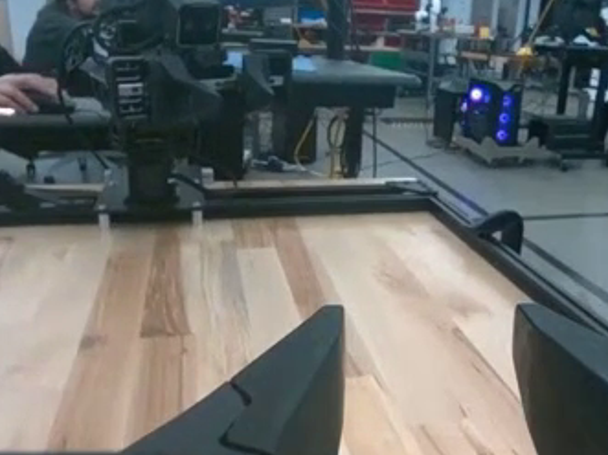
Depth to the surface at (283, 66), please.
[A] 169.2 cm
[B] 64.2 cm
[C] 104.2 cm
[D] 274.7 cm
[B] 64.2 cm
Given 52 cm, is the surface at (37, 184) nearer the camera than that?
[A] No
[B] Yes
[A] No
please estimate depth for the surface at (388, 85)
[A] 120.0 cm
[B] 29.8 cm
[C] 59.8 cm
[A] 120.0 cm
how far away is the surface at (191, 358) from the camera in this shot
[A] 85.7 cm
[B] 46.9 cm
[B] 46.9 cm
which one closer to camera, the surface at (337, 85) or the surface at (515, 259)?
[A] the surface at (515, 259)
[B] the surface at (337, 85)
[A] the surface at (515, 259)
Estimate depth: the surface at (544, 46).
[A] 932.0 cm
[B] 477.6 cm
[B] 477.6 cm
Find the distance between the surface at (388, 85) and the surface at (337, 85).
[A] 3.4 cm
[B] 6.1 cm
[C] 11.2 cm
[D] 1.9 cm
[C] 11.2 cm
